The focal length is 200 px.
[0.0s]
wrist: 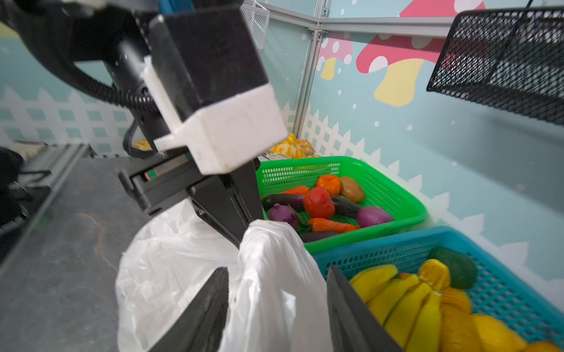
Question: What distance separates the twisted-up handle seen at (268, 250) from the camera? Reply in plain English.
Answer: The distance from the camera to the twisted-up handle seen at (268, 250) is 113 millimeters.

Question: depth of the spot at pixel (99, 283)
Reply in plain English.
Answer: The distance from the camera to the spot at pixel (99, 283) is 311 millimeters.

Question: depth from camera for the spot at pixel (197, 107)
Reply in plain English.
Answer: Measured from the camera, the spot at pixel (197, 107) is 56 millimeters away.

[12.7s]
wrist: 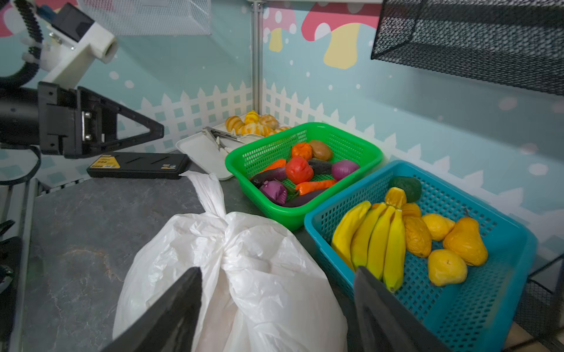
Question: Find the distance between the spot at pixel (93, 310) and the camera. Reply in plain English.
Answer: The distance from the camera to the spot at pixel (93, 310) is 319 millimeters.

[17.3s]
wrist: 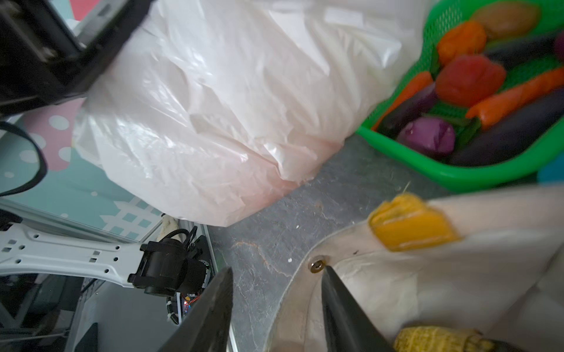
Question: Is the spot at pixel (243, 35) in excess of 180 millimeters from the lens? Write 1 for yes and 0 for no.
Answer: 0

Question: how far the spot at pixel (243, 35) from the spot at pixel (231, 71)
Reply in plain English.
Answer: As the crow flies, the spot at pixel (243, 35) to the spot at pixel (231, 71) is 19 millimeters.

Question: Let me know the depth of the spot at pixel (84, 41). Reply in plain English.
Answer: The spot at pixel (84, 41) sits 118 millimeters from the camera.

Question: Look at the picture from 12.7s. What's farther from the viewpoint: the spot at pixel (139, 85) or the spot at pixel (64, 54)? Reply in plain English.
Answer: Between the spot at pixel (139, 85) and the spot at pixel (64, 54), the more distant from the lens is the spot at pixel (139, 85).

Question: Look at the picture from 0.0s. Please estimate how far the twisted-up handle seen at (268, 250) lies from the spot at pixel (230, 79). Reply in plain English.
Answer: The distance separating the twisted-up handle seen at (268, 250) and the spot at pixel (230, 79) is roughly 88 millimeters.

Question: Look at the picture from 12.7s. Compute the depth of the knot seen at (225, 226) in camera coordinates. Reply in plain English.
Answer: The scene depth at the knot seen at (225, 226) is 255 millimeters.

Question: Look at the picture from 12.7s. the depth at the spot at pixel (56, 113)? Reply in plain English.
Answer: Along the camera's viewing axis, the spot at pixel (56, 113) is 187 millimeters out.

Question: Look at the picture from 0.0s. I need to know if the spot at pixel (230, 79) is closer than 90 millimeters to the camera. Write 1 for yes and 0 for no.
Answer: 1

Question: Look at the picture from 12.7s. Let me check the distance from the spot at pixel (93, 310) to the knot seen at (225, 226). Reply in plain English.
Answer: Taking depth into account, the spot at pixel (93, 310) and the knot seen at (225, 226) are 280 millimeters apart.

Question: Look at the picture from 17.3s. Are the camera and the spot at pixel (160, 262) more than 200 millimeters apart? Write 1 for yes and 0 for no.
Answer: 1

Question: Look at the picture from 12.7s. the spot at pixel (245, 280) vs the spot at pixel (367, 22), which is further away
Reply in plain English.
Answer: Measured from the camera, the farther of the spot at pixel (245, 280) and the spot at pixel (367, 22) is the spot at pixel (367, 22).

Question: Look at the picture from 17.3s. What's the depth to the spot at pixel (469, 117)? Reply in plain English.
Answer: Measured from the camera, the spot at pixel (469, 117) is 284 millimeters away.

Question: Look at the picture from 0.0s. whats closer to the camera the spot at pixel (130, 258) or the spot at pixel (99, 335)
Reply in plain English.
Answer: Between the spot at pixel (130, 258) and the spot at pixel (99, 335), the one more in the foreground is the spot at pixel (130, 258).

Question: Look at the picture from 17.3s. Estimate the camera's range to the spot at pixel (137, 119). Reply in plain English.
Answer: Relative to the camera, the spot at pixel (137, 119) sits at a depth of 132 millimeters.

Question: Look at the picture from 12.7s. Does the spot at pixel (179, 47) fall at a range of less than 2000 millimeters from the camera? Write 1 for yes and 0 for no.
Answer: 1

